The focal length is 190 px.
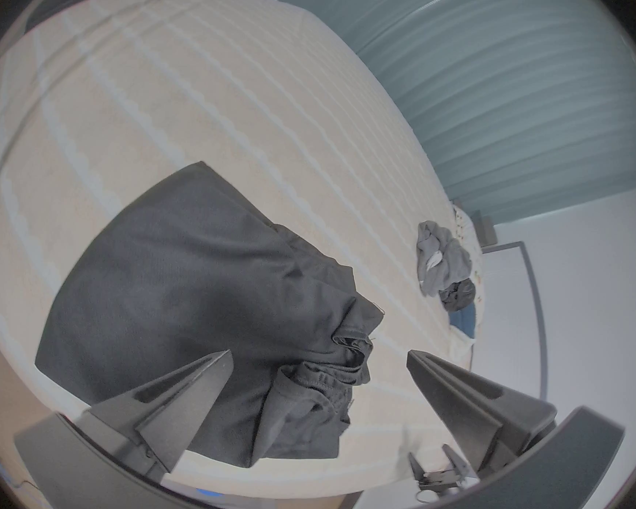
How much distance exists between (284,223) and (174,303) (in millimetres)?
137

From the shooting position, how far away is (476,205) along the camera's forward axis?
1.32 m

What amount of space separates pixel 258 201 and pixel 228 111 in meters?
0.13

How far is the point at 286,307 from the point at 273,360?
0.170ft

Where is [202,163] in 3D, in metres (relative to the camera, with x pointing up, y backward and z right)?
(0.091, -0.160, -0.113)

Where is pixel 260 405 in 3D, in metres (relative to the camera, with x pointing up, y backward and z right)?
(-0.133, -0.135, -0.051)

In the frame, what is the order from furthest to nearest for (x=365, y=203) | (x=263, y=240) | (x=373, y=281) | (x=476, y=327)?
(x=476, y=327)
(x=365, y=203)
(x=373, y=281)
(x=263, y=240)

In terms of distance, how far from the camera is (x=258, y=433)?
0.397 feet

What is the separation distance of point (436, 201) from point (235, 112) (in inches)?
34.36

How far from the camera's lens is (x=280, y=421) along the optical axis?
5.15 inches

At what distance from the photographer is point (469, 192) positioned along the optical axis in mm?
1276

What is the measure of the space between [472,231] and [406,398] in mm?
1134

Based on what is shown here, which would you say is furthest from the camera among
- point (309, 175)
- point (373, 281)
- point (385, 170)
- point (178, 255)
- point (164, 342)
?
point (385, 170)

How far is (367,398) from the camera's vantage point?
0.800 feet

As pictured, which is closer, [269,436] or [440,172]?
[269,436]

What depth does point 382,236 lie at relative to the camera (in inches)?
13.88

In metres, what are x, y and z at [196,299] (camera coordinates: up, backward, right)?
(-0.034, -0.129, -0.094)

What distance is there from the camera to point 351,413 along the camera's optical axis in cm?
21.8

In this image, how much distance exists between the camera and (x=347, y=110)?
0.40 metres

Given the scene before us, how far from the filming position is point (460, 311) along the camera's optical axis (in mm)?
562

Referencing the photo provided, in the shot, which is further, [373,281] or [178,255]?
[373,281]

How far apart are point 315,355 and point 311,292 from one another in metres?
0.07
